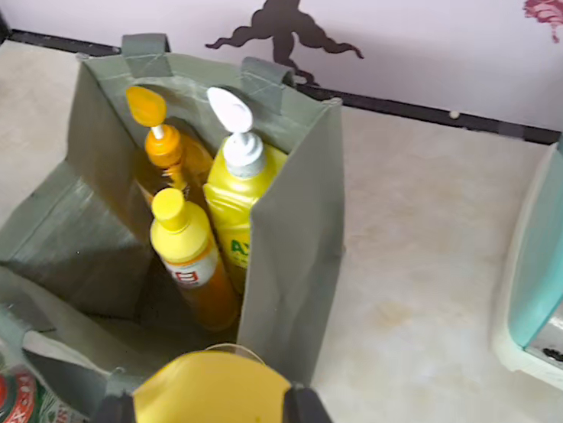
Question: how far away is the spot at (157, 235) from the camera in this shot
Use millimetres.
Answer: The depth is 445mm.

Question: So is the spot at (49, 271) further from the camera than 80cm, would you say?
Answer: No

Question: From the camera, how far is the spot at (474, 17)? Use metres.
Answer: Its depth is about 0.651m.

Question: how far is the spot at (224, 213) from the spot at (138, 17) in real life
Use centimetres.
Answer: Looks like 49.1cm.

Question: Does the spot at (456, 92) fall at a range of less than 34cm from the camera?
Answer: No

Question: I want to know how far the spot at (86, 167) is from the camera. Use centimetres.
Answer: Maybe 43.4cm.

